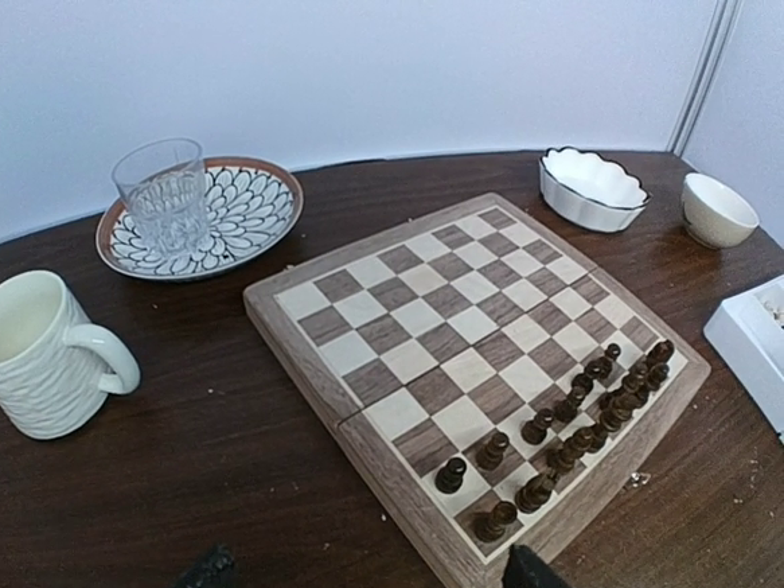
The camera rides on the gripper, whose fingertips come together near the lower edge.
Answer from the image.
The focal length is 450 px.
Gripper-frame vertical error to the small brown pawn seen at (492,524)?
The gripper's vertical error to the small brown pawn seen at (492,524), expressed in its own frame, is 0.093 meters down.

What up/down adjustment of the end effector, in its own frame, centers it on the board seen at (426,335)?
The up/down offset of the board seen at (426,335) from the tool axis, in the tool frame, is 0.046 meters down.

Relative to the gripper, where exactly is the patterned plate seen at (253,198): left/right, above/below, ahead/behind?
My fingers reach the patterned plate once I move 0.125 meters left, 0.032 meters up and 0.413 meters forward.

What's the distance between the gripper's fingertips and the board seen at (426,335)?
Right now, the board is 0.240 meters from the gripper tips.

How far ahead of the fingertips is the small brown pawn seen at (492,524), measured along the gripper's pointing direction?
For the fingertips to be even with the small brown pawn seen at (492,524), the arm must advance 0.096 meters.

